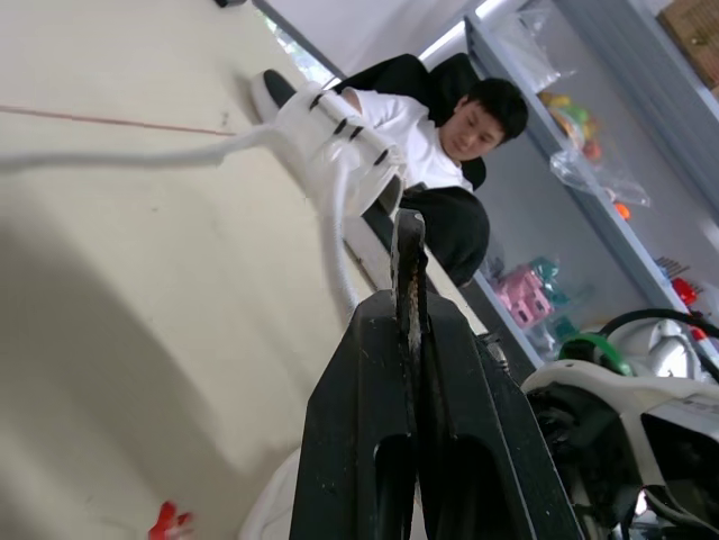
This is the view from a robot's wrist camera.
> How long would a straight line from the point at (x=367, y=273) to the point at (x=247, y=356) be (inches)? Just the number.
7.1
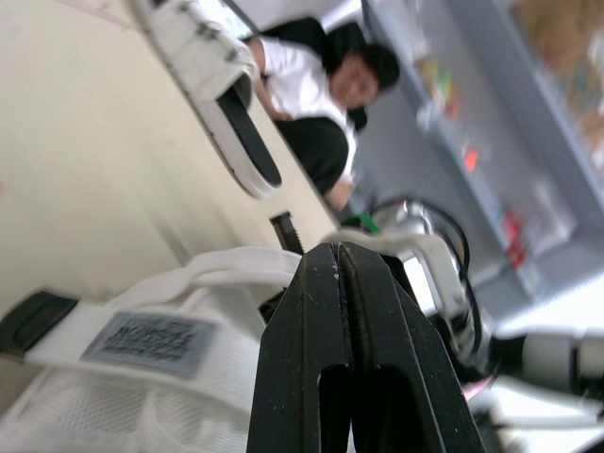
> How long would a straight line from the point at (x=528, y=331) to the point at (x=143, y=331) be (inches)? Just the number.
16.0
